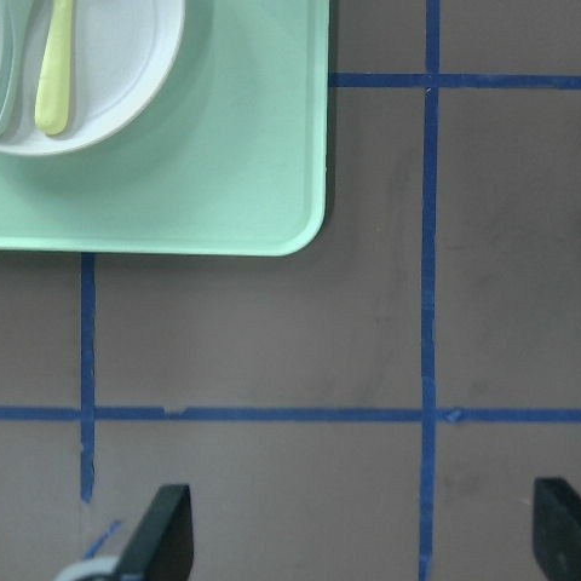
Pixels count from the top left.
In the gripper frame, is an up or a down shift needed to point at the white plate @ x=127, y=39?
up

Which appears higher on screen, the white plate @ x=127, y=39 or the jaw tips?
the white plate @ x=127, y=39

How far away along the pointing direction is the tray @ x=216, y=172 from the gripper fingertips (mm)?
248mm

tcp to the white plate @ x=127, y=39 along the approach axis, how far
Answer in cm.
25.1cm

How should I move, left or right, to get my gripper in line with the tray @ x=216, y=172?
left

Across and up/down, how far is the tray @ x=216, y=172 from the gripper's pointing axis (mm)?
left by 85mm and up by 117mm

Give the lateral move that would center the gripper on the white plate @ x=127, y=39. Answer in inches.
left by 5.7in

